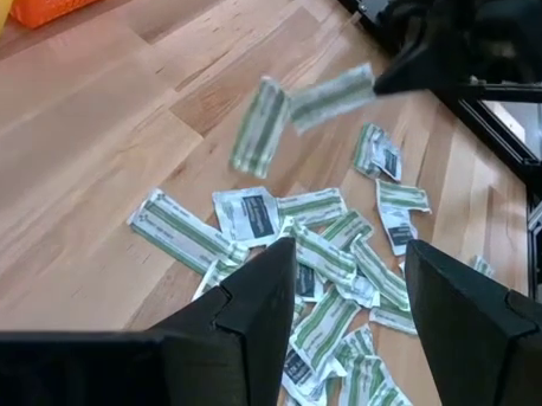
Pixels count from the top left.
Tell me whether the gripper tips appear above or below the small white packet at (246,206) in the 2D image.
Below
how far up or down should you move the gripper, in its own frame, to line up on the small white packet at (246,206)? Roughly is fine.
Down 64 mm
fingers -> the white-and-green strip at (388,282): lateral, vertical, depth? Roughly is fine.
Right 58 mm, down 154 mm and forward 232 mm
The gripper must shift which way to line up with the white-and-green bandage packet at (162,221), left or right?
Left
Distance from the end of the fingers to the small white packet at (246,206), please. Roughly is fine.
228 mm
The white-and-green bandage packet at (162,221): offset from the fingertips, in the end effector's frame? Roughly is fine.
Left 126 mm, down 58 mm and forward 161 mm
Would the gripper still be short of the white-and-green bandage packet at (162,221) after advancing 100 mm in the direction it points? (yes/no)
Yes
